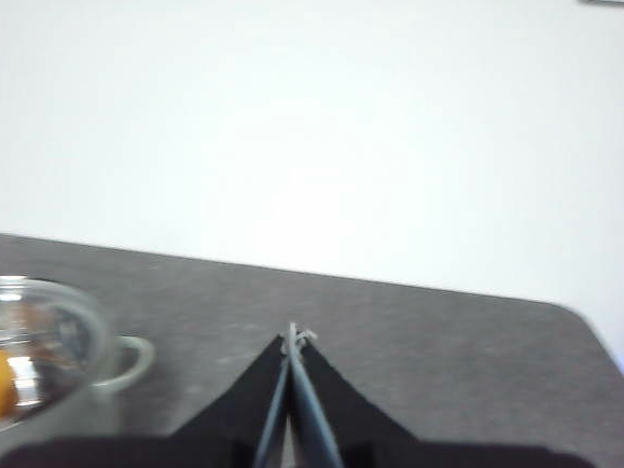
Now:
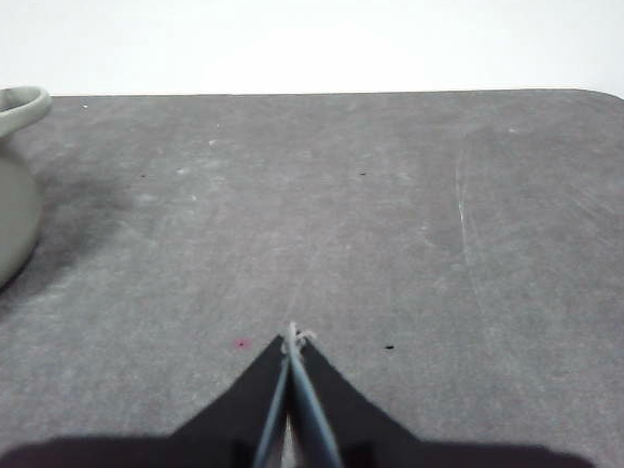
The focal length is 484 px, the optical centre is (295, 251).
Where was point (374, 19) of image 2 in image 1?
[390, 233]
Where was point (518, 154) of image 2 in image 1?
[490, 382]
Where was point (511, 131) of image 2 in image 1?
[489, 350]
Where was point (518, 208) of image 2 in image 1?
hidden
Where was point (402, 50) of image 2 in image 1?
[411, 256]
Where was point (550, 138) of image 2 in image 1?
[519, 365]
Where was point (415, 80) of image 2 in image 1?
[419, 278]
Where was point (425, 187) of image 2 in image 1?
[410, 409]
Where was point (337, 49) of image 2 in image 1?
[358, 248]
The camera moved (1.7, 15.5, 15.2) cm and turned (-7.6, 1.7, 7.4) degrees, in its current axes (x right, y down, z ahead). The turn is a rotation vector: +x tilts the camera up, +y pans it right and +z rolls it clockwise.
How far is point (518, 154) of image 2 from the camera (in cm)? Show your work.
Match in image 1: (490, 382)
Lens distortion: small
Corrected for the turn = (490, 382) rotated by (7.6, -1.7, -7.4) degrees = (480, 290)
Disparity in y = 290 - 154 = 136 px
Pixels from centre = 290 - 251 = 39 px
Depth = (focal length × move down - pixels from centre × move ahead) / disparity = (484 × 15.5 - 39 × 15.2) / 136 = (7502 - 592.8) / 136 = 6909.2 / 136 = 50.8 cm
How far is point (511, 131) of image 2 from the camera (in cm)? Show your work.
Match in image 1: (489, 350)
Lens distortion: small
Corrected for the turn = (489, 350) rotated by (7.6, -1.7, -7.4) degrees = (477, 260)
Disparity in y = 260 - 131 = 129 px
Pixels from centre = 260 - 251 = 9 px
Depth = (focal length × move down - pixels from centre × move ahead) / disparity = (484 × 15.5 - 9 × 15.2) / 129 = (7502 - 136.8) / 129 = 7365.2 / 129 = 57.1 cm
